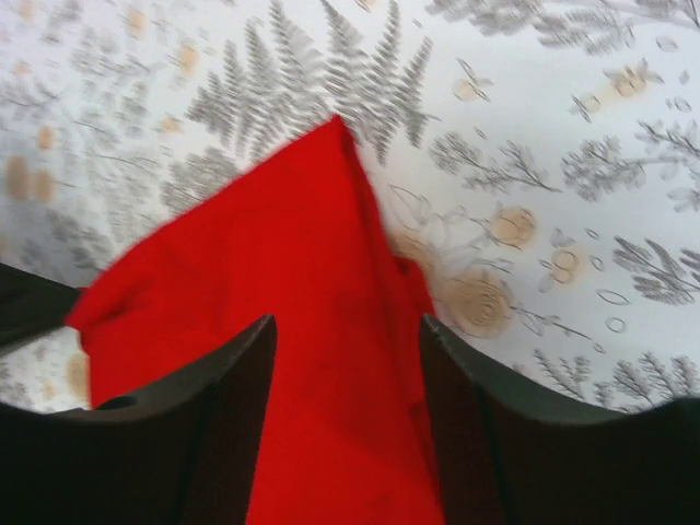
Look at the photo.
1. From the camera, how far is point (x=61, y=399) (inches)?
14.2 in
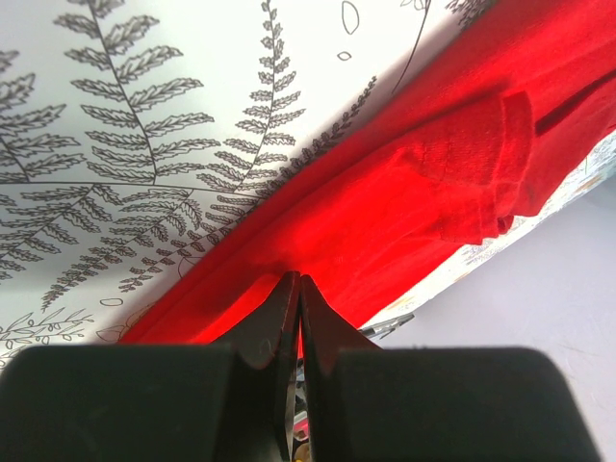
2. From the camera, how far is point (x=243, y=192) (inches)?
4.4 in
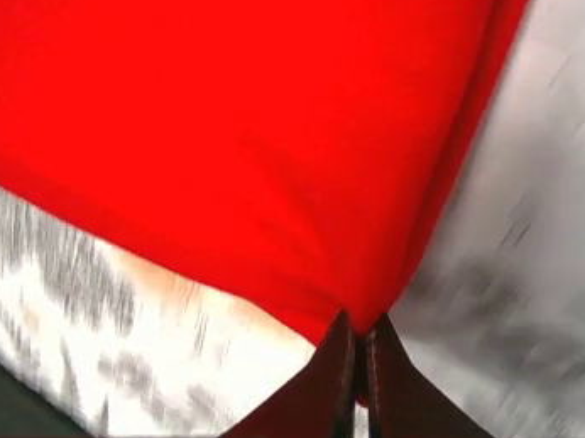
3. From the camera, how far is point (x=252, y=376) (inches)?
8.0 in
